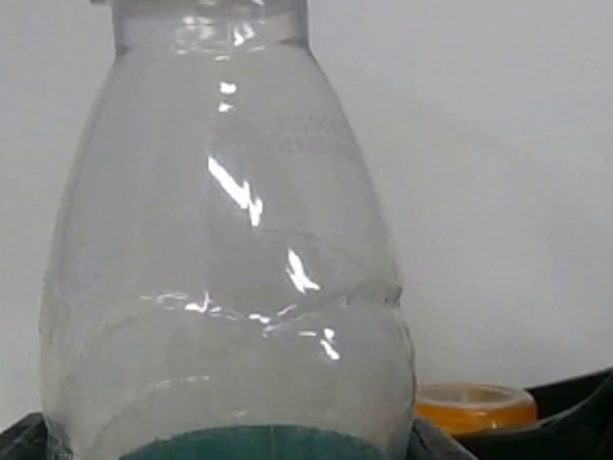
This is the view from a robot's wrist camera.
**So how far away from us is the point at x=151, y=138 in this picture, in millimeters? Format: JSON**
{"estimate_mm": 110}

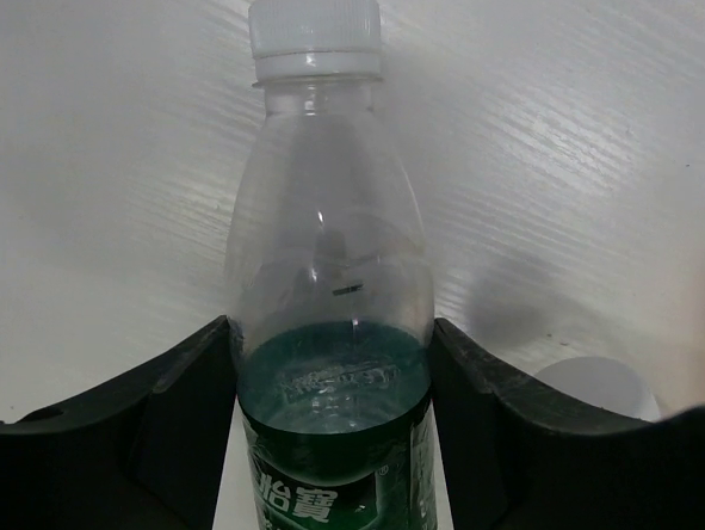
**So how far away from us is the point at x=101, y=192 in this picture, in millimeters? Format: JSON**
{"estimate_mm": 160}

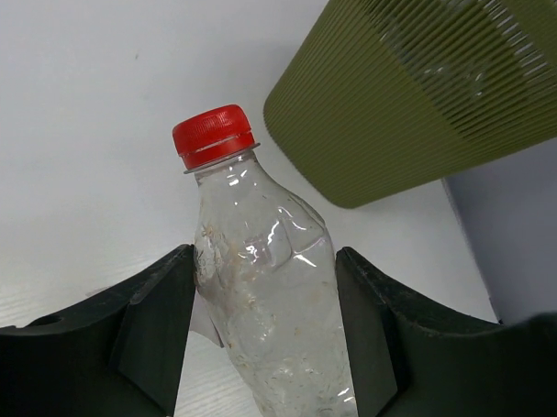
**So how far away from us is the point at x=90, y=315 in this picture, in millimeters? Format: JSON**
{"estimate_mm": 78}

